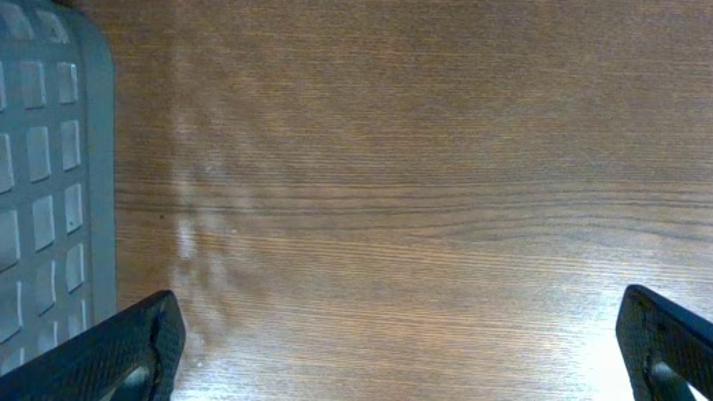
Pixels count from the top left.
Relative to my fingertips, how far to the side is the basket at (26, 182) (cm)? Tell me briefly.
Approximately 19.0 cm left.
